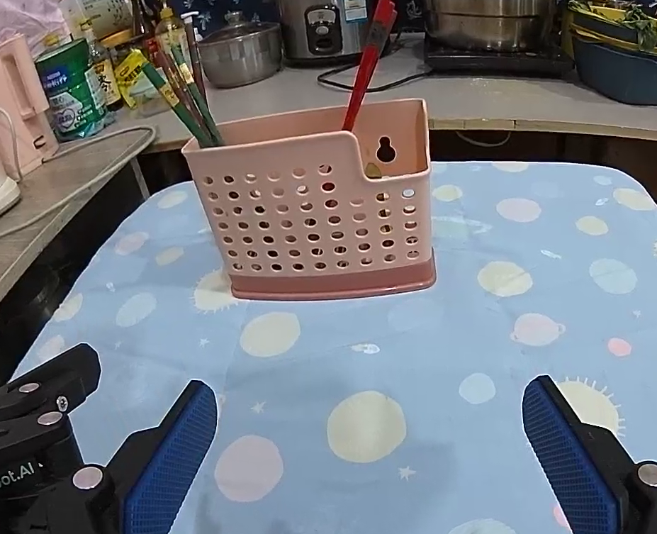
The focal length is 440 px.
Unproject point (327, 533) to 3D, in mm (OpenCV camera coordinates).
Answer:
(-4, 154, 222)

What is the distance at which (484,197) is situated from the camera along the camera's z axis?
0.46 m

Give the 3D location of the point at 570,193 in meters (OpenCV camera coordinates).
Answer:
(0.272, -0.084, 0.438)

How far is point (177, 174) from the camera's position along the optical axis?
0.82 meters

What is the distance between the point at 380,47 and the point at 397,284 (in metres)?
0.19

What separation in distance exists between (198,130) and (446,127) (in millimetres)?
366

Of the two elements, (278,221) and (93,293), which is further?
(93,293)

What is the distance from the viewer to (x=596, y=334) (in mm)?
287

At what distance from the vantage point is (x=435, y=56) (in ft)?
2.31

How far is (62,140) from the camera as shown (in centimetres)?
80.5

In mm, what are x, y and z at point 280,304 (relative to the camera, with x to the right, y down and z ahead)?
(-42, 32, 380)

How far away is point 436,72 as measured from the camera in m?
0.75

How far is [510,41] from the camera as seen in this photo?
66.5 cm

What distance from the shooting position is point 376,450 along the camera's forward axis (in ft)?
0.85

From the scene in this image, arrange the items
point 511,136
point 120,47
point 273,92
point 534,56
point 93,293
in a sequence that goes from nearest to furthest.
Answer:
1. point 93,293
2. point 511,136
3. point 534,56
4. point 273,92
5. point 120,47

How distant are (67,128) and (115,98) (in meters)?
0.19

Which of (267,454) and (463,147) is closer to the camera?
(267,454)

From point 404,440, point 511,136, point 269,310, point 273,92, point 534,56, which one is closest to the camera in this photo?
point 404,440

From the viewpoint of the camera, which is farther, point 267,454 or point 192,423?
point 267,454

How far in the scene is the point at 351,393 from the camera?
0.30 meters

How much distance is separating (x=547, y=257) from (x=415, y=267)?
5.02 inches

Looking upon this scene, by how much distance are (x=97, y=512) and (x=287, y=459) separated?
0.703 feet

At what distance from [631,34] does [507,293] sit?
1.669 ft
